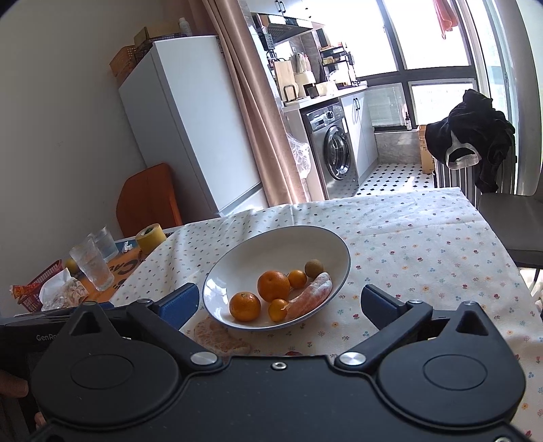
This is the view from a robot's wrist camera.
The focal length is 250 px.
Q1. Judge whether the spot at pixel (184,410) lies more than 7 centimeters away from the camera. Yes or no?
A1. no

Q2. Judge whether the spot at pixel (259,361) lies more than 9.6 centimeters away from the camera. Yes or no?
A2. no

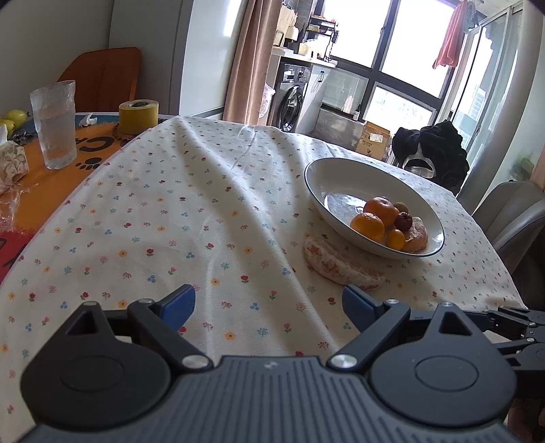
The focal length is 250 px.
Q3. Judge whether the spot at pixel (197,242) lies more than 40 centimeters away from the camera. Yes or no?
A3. no

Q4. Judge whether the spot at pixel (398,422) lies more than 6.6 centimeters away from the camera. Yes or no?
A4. no

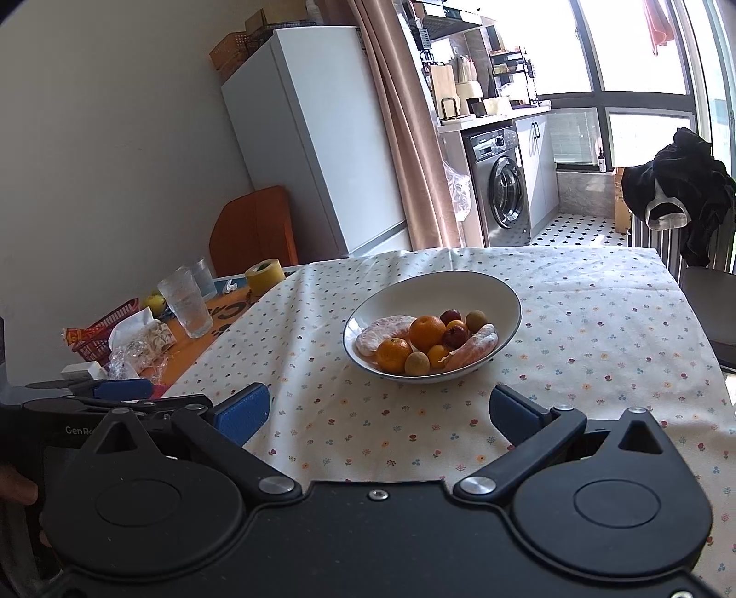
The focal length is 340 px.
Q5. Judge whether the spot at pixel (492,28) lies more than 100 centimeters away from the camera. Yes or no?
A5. yes

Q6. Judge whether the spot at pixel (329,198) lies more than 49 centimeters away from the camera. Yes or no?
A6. yes

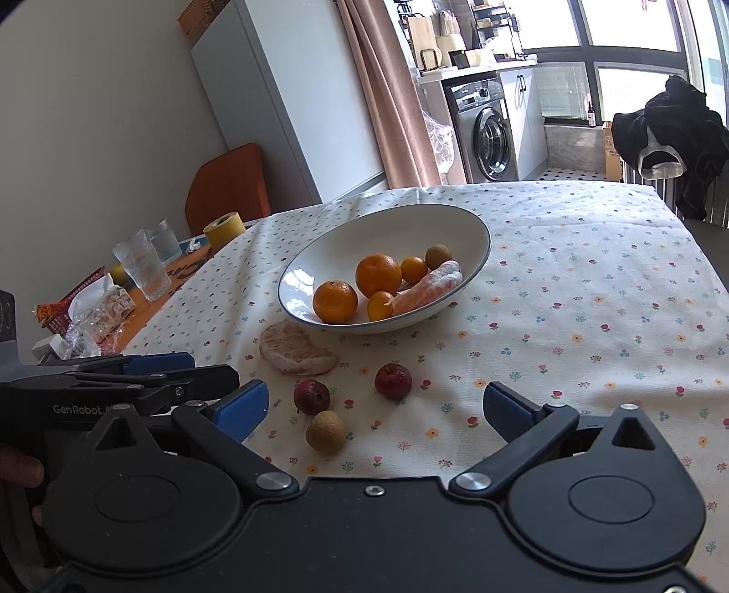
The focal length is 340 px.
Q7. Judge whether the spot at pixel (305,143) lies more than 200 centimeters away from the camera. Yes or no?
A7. no

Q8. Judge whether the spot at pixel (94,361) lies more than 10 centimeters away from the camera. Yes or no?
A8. yes

